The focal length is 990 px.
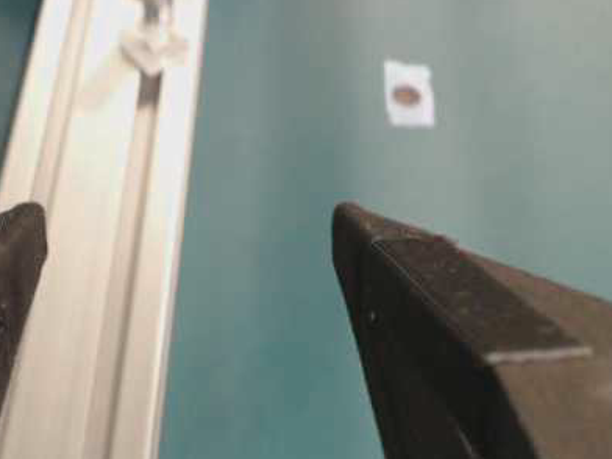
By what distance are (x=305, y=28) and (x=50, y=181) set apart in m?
0.134

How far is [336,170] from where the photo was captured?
1.212 ft

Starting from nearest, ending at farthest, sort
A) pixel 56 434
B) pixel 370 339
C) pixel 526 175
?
1. pixel 370 339
2. pixel 56 434
3. pixel 526 175

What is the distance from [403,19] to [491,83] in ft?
0.153

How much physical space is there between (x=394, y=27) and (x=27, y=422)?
0.729 feet

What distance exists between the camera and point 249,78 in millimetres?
391

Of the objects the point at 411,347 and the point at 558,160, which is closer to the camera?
the point at 411,347

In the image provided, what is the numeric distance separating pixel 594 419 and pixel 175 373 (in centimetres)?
24.0

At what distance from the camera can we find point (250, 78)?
15.38 inches

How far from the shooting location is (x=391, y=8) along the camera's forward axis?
0.418 meters

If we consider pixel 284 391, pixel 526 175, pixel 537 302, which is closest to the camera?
pixel 537 302

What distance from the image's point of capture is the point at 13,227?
0.142 metres

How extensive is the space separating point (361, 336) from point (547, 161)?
0.248 metres

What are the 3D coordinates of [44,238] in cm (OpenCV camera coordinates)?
(-4.3, 0.2, 16.3)

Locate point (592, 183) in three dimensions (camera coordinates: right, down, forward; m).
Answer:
(0.105, -0.017, 0.377)

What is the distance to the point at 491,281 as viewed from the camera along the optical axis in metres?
0.120

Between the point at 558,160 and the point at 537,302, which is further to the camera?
the point at 558,160

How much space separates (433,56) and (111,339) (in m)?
0.182

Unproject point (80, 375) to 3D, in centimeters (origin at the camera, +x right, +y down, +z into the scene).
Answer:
(-6.7, 4.4, 29.4)

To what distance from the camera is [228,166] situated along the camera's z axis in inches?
14.44

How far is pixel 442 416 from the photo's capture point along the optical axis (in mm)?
128

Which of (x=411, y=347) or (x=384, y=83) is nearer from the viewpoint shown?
(x=411, y=347)

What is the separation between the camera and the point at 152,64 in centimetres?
35.0
